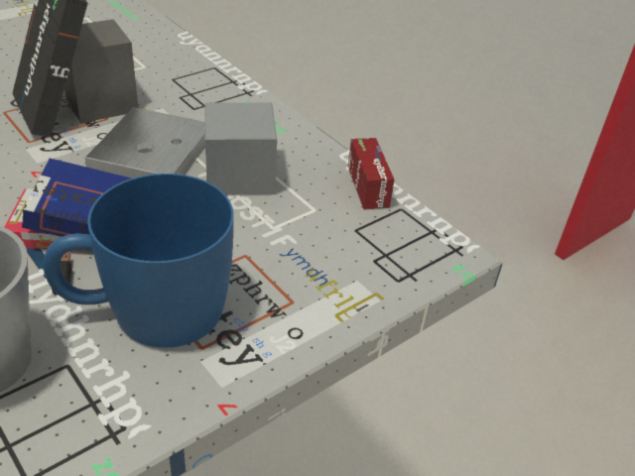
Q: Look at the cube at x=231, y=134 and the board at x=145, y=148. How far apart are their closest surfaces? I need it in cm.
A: approximately 0.9 cm
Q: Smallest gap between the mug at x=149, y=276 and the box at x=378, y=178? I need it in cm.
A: approximately 14.2 cm
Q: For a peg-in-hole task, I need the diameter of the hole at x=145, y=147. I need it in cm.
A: approximately 1.6 cm
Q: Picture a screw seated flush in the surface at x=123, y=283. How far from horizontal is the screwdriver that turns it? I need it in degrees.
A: approximately 2°
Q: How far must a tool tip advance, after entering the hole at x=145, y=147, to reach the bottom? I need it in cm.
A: approximately 0.6 cm
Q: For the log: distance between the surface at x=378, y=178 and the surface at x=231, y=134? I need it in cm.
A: approximately 12.1 cm
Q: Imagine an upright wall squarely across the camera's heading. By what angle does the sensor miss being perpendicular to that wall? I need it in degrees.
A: approximately 50°
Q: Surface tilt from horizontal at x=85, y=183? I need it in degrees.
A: approximately 13°
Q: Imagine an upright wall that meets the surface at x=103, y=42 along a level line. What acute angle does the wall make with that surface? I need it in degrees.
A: approximately 88°
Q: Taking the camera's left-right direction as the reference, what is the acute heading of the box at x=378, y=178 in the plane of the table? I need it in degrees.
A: approximately 80°
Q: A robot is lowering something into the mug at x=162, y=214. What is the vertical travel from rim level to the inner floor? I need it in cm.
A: approximately 7.9 cm
